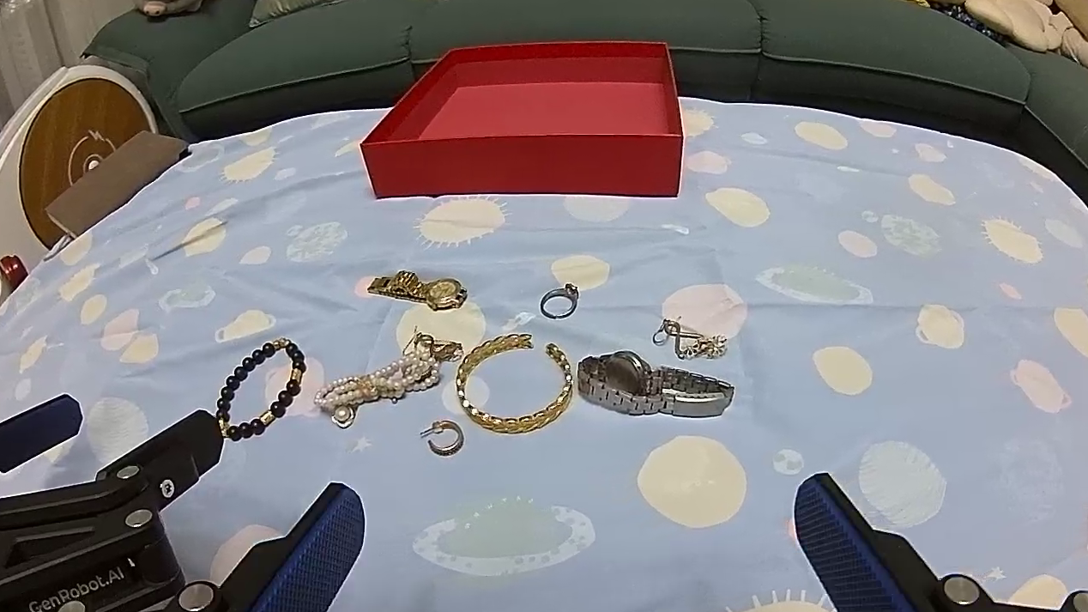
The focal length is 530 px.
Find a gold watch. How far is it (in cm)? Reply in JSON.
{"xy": [420, 287], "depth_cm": 31.5}
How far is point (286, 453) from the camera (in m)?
0.238
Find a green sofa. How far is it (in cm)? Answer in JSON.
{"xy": [832, 20], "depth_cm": 83.7}
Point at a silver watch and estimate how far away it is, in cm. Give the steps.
Pixel: (652, 390)
Edges: (578, 367), (722, 413)
Apparent size = sqrt((722 - 578)^2 + (413 - 367)^2) = 151 px
Physical size: about 7.3 cm
Distance from the camera = focal length * physical size / apparent size = 530 * 7.3 / 151 = 25.6 cm
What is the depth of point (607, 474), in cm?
22.5
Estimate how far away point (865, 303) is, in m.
0.286
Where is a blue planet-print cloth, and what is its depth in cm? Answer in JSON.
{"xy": [875, 303], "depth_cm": 28.5}
